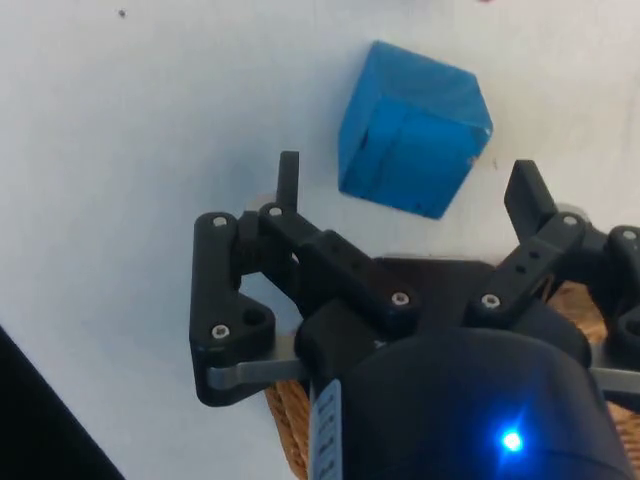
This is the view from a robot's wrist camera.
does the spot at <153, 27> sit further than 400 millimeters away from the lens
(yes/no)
no
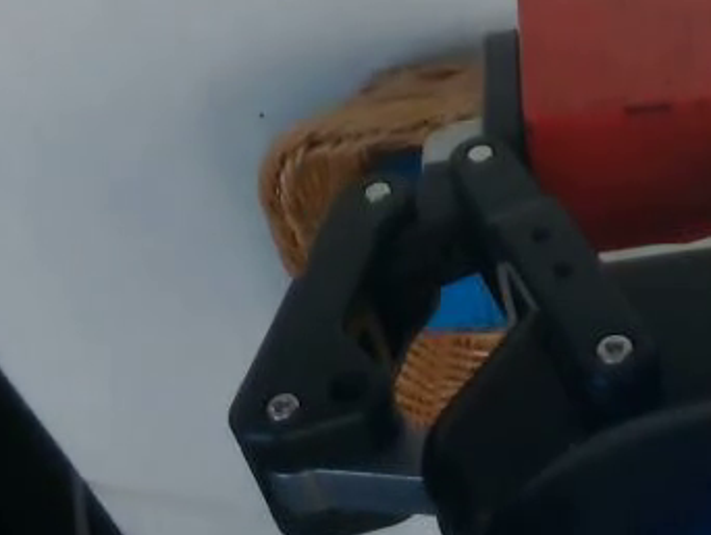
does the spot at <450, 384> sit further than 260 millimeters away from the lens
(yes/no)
yes
